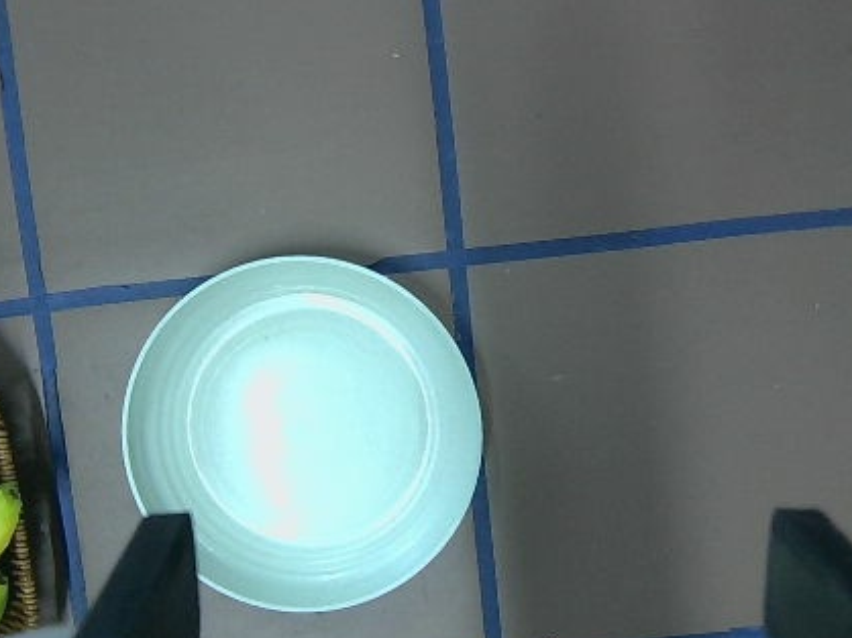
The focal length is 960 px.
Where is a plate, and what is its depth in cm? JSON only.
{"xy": [302, 410], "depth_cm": 53.4}
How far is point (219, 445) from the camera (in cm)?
53.5
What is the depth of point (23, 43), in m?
0.523
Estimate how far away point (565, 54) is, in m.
0.521
